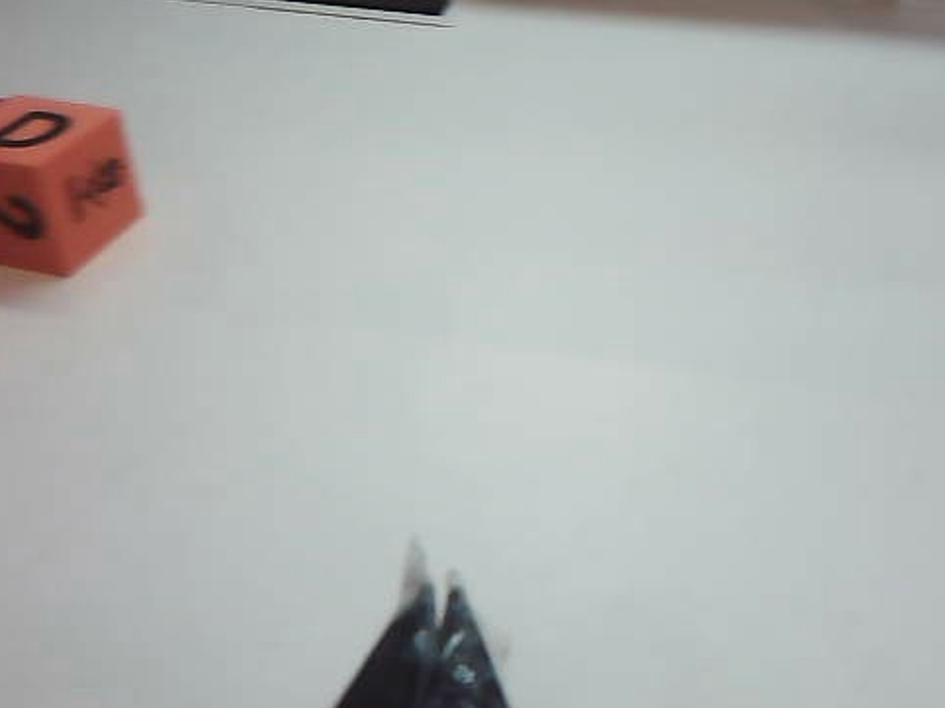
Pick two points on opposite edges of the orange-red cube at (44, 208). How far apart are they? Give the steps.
True span ≈ 8.0 cm
Opposite edges: (15, 96), (62, 274)
Span in pixels = √((62 - 15)² + (274 - 96)²) = 184 px
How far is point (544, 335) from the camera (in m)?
0.338
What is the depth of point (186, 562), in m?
0.251
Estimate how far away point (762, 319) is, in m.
0.350
